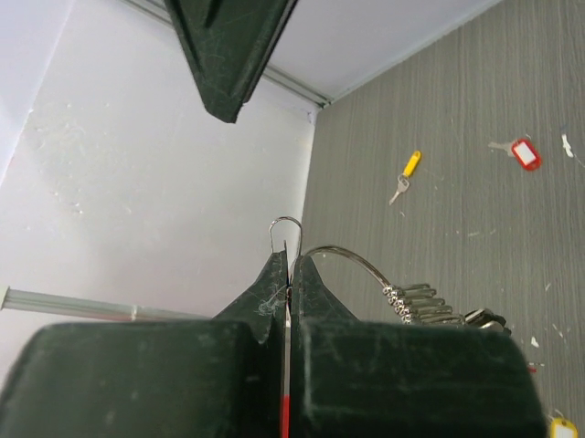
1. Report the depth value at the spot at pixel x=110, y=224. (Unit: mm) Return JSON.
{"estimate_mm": 659}
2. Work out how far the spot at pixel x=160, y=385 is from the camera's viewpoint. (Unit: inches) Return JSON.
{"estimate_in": 1.2}
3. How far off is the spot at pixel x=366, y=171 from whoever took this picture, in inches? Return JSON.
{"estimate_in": 28.1}
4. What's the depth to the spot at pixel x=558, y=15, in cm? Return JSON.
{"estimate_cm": 47.4}
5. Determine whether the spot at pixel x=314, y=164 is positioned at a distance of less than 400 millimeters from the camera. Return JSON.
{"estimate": false}
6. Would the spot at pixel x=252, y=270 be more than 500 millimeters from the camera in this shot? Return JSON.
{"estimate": true}
